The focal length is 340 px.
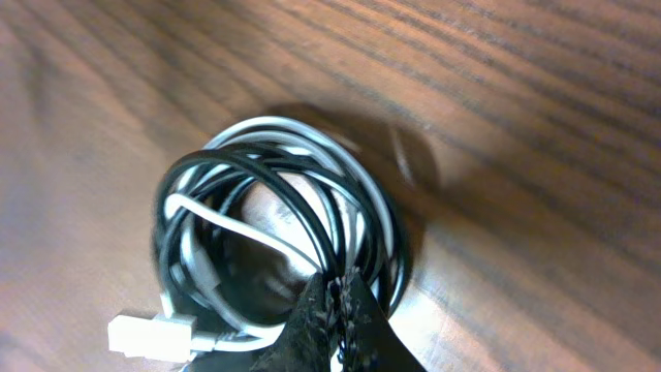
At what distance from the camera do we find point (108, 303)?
0.189 m

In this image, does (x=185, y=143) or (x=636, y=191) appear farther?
(x=185, y=143)

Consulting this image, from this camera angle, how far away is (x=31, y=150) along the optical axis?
0.196 metres

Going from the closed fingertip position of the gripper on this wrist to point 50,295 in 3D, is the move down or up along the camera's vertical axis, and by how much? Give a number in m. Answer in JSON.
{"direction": "down", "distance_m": 0.035}

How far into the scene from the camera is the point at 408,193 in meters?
0.116

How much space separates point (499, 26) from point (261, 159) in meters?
0.085

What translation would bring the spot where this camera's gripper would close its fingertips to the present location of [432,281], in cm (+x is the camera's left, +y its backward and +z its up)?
(-3.7, -2.2, 0.1)

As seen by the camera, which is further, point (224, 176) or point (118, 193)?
point (118, 193)

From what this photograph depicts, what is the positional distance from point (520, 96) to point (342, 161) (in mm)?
58

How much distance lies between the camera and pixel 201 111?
0.475 ft

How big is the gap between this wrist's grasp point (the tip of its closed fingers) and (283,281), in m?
0.048

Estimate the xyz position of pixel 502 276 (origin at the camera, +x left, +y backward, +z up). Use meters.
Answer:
(-0.057, -0.108, -0.030)

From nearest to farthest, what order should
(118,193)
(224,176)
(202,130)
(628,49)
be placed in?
(628,49) < (224,176) < (202,130) < (118,193)

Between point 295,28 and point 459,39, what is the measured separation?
0.058 meters

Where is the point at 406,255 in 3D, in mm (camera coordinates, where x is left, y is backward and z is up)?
(-27, -117, -25)

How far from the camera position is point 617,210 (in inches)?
3.72

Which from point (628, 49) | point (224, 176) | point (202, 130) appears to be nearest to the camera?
point (628, 49)

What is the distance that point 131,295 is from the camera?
0.180 meters

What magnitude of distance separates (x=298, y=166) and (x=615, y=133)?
0.091 metres

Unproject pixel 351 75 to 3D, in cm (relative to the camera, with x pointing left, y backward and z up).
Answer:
(-0.8, -11.8, 3.8)

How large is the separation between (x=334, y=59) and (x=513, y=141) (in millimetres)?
65

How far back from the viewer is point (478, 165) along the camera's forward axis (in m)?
0.107

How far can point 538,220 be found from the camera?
0.335 ft

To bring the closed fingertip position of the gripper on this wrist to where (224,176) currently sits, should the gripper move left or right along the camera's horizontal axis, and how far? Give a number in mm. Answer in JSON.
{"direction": "left", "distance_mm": 37}

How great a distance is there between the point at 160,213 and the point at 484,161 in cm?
11.9

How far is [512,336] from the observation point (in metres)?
0.110
